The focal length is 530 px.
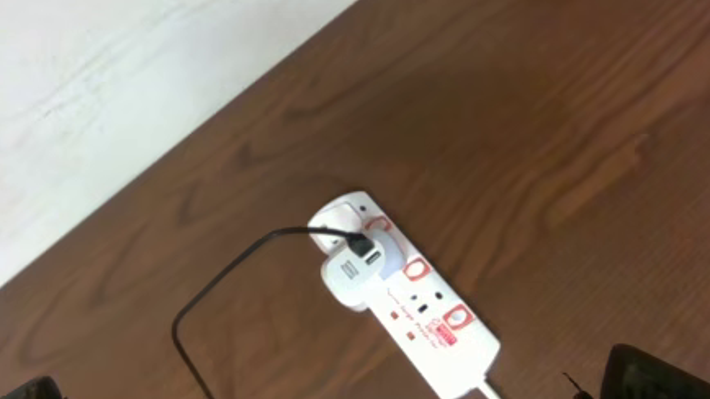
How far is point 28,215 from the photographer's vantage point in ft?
1.84

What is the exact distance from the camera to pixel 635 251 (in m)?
0.45

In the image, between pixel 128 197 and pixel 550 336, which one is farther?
pixel 128 197

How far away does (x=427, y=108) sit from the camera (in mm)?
559

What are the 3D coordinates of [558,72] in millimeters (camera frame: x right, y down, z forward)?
(197, -123, 536)

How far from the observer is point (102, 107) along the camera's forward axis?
525mm

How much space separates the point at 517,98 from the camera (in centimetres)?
53.6

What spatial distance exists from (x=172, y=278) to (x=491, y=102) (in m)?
0.38

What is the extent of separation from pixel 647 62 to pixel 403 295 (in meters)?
0.31

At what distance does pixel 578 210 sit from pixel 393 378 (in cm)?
21.7

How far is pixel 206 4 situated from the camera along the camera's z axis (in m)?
0.52

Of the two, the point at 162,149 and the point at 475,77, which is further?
the point at 162,149

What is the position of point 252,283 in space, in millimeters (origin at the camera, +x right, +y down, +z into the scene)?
(-104, 86, 530)

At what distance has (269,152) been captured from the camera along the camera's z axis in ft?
1.94

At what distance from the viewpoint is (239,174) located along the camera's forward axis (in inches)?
23.27

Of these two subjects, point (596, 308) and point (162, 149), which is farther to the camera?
point (162, 149)

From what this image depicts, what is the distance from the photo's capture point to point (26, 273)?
2.026 feet

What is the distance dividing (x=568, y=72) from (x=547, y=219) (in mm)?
155

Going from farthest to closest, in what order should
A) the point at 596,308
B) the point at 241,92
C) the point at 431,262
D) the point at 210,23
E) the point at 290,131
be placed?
the point at 241,92, the point at 290,131, the point at 210,23, the point at 431,262, the point at 596,308

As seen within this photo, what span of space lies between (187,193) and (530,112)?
37.7 cm

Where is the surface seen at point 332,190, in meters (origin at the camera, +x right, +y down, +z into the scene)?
(-0.024, -0.009, 0.549)

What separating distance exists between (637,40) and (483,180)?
0.655ft

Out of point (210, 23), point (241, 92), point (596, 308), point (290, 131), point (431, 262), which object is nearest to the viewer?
point (596, 308)
